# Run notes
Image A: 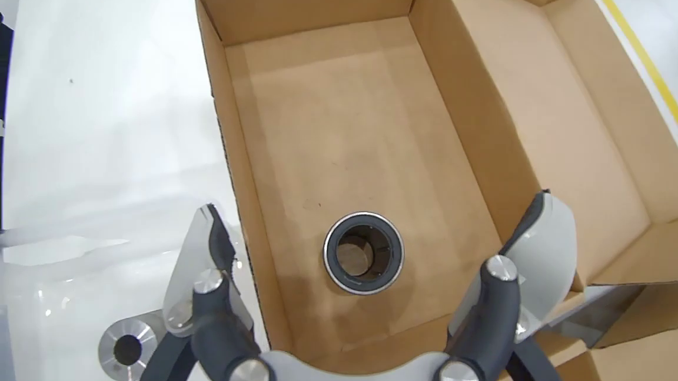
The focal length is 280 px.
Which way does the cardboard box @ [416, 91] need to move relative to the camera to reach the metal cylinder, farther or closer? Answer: closer
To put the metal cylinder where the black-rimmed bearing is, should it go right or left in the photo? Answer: right
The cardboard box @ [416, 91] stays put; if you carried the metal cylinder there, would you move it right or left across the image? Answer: right
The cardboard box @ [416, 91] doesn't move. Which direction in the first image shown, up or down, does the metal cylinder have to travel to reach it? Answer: up
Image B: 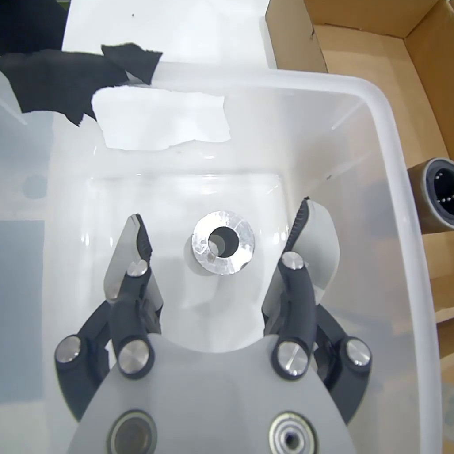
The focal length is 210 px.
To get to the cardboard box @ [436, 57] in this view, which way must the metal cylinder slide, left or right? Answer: right
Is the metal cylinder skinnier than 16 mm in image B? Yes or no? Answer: no
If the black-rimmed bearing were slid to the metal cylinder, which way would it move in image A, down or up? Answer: down
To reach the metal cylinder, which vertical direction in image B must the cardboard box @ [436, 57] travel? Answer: down
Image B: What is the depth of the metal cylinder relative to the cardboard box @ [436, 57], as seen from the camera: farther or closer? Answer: closer
